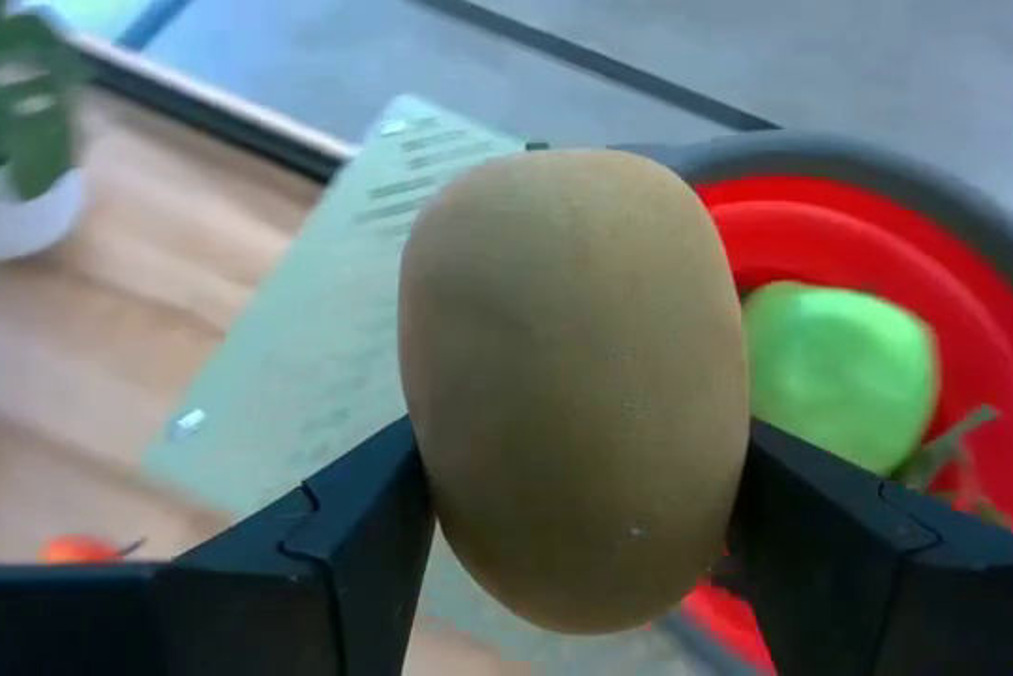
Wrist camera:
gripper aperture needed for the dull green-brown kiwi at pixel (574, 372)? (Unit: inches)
around 1.9 inches

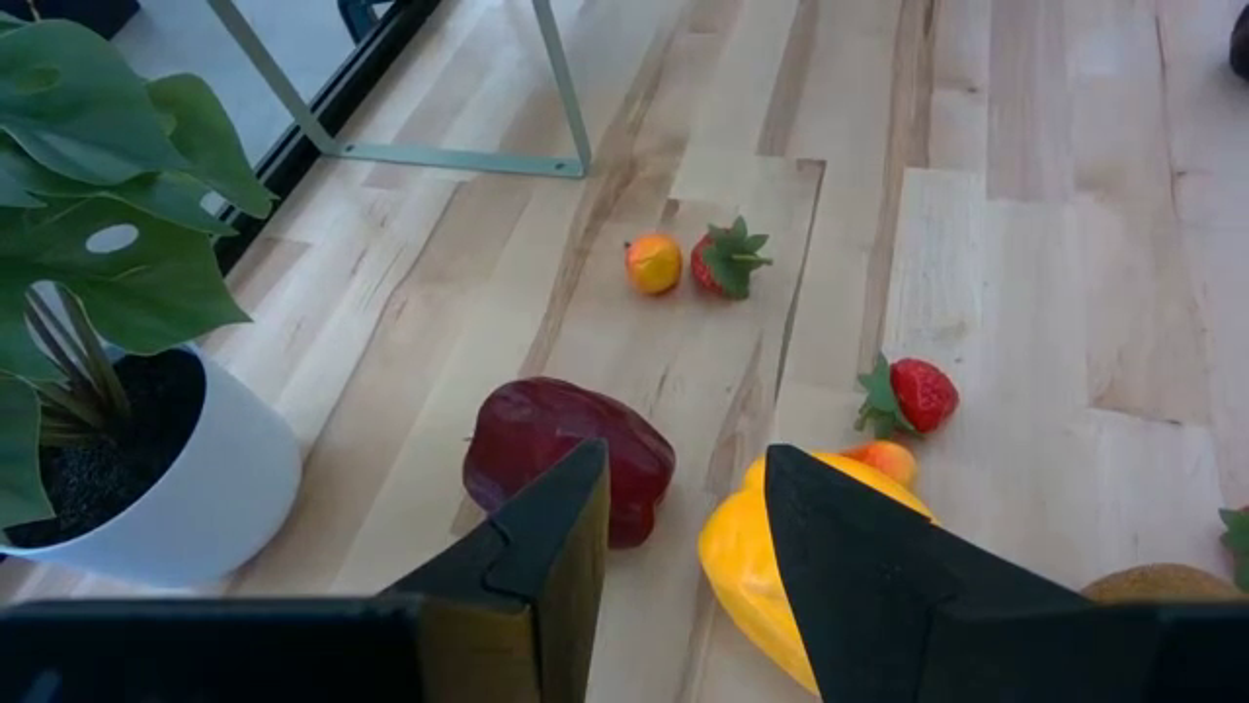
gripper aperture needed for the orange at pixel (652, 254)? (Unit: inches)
around 1.1 inches

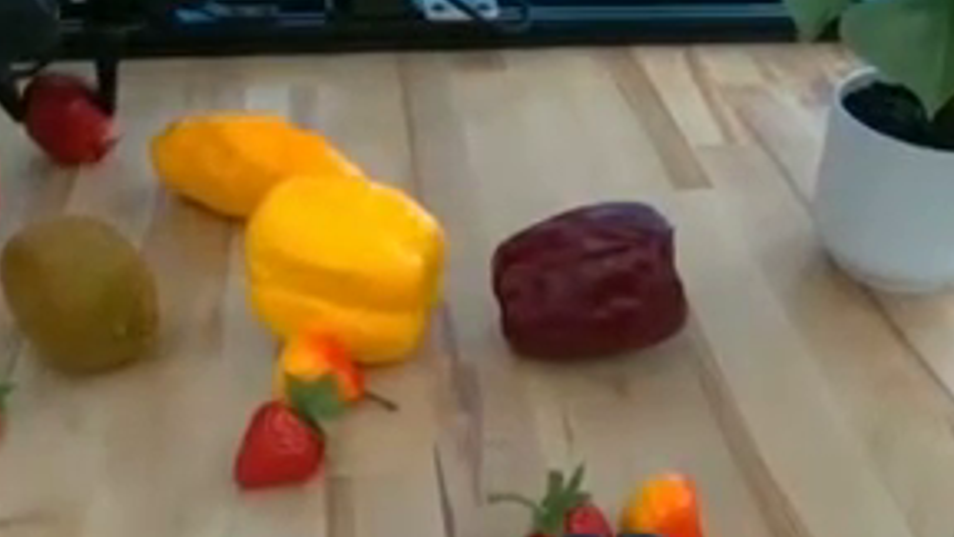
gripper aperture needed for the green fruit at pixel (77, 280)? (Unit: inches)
around 2.2 inches

